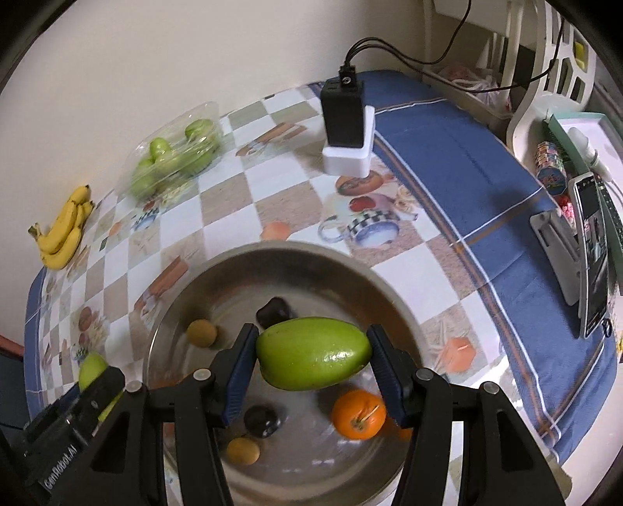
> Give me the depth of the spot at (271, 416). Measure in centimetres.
Roughly 14.9 cm.
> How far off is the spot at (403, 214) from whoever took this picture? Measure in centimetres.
21.4 cm or so.
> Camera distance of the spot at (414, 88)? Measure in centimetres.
31.8 cm or so.
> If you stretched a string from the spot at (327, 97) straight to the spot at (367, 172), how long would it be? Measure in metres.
Approximately 0.095 m.
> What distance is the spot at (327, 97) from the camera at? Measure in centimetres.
Roughly 17.2 cm.
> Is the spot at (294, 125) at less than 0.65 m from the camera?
Yep.
